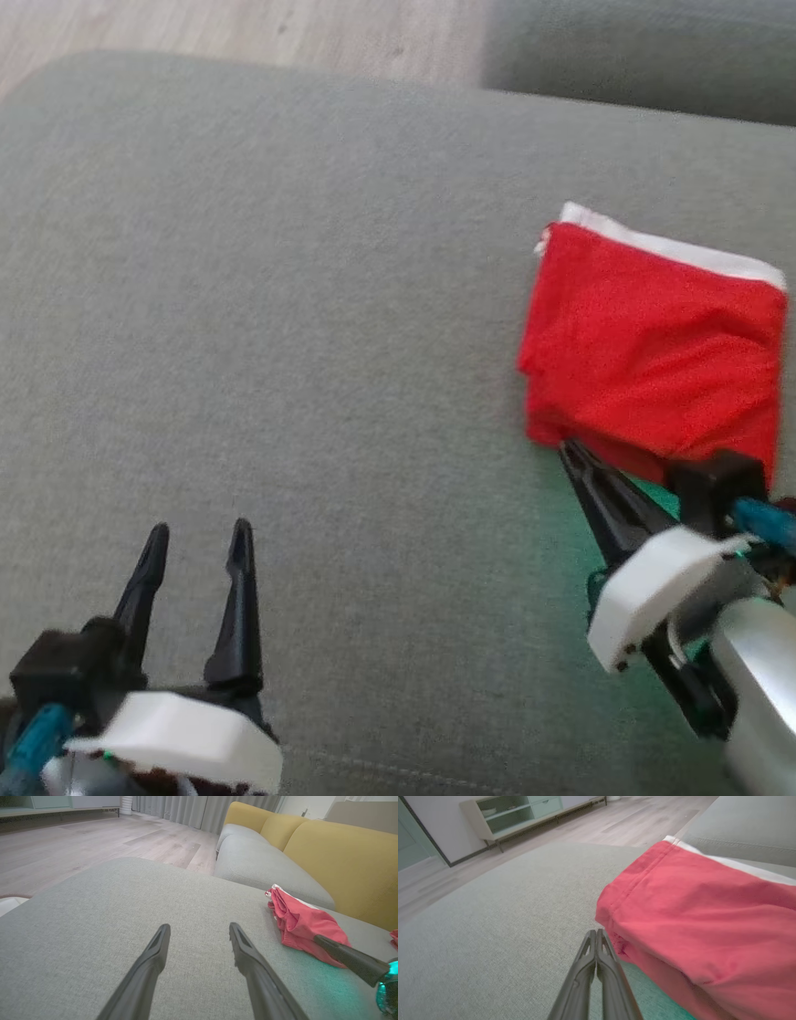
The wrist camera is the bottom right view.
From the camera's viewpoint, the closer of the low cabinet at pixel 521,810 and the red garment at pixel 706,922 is the red garment.
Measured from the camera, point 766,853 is 372 mm away.
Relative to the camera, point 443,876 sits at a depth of 1545 mm.
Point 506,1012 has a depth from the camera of 133 mm.
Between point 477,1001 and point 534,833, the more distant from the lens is point 534,833.
